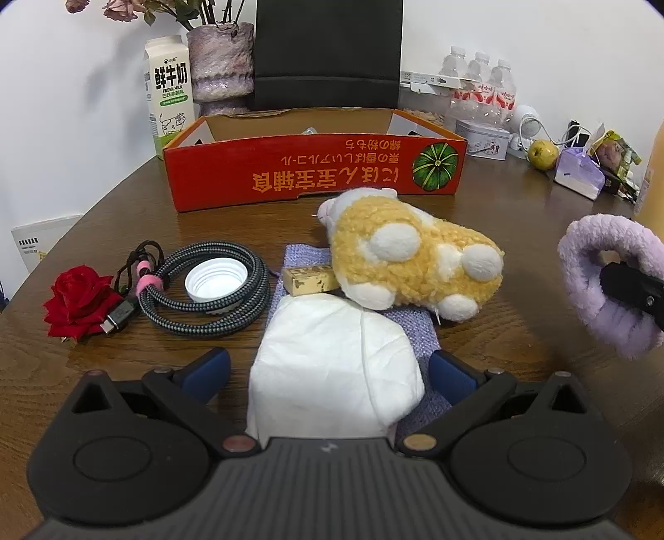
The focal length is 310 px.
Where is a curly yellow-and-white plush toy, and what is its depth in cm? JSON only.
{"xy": [411, 262], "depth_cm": 15.0}
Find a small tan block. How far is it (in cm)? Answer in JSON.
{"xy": [309, 281], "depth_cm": 17.6}
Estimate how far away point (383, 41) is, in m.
0.409
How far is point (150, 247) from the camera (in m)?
0.245
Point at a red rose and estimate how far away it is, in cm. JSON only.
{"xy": [79, 301], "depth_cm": 14.7}
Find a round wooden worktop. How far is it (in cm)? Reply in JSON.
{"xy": [498, 233], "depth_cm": 28.0}
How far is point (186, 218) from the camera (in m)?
0.286
